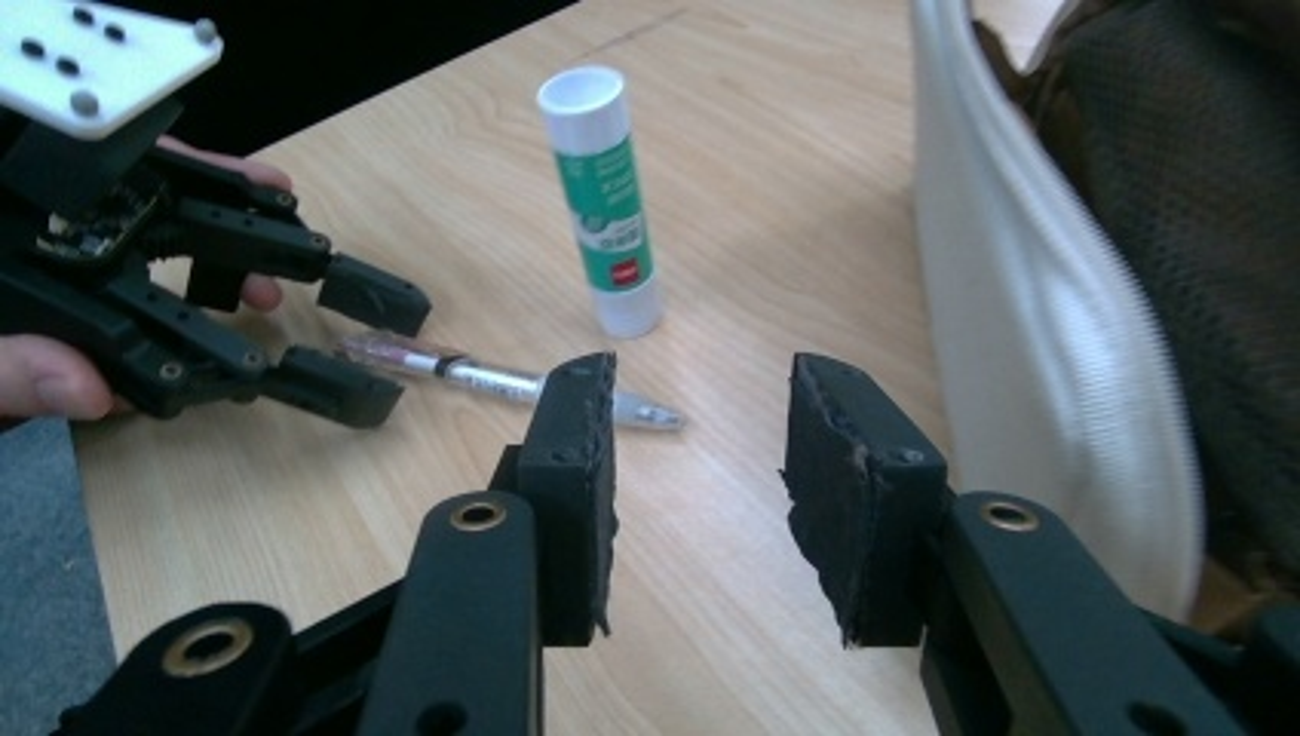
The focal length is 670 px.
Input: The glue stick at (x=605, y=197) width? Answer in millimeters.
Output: 24 millimeters.
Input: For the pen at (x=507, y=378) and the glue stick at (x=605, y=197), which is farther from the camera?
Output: The pen.
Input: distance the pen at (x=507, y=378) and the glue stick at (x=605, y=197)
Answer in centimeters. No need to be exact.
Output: 8 centimeters.
